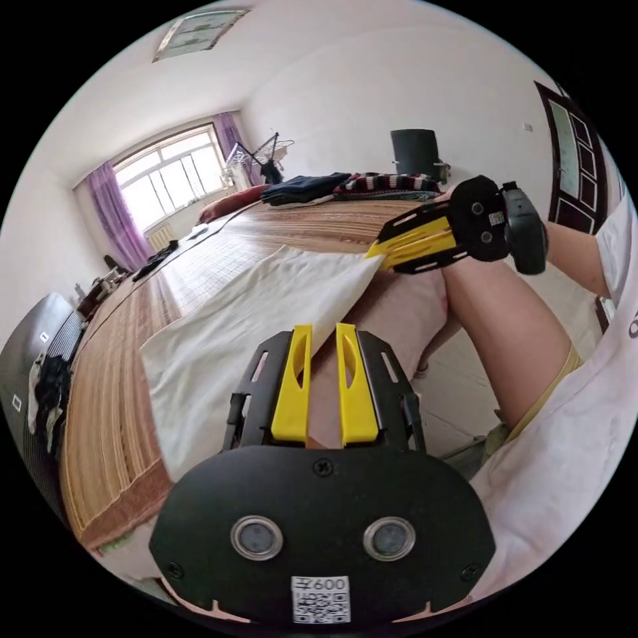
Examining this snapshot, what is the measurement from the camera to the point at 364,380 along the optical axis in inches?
3.31

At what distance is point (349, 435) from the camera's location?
0.205ft

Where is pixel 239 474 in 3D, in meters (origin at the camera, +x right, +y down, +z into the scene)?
(-0.025, 0.045, 0.043)

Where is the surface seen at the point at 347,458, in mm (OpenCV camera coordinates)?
(8, 41, 48)

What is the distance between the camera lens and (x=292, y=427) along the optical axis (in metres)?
0.065

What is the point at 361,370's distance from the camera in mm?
89

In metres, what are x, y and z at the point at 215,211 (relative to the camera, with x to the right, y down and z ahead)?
(-0.997, -1.070, 1.408)

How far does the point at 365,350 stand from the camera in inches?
3.92

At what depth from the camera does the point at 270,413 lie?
69 millimetres

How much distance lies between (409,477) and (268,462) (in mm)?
43

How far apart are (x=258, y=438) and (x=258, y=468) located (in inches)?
0.61

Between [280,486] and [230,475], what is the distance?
1.6cm

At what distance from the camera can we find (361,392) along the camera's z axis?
79mm

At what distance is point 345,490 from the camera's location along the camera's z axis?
40 mm

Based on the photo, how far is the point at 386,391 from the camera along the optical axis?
0.078m
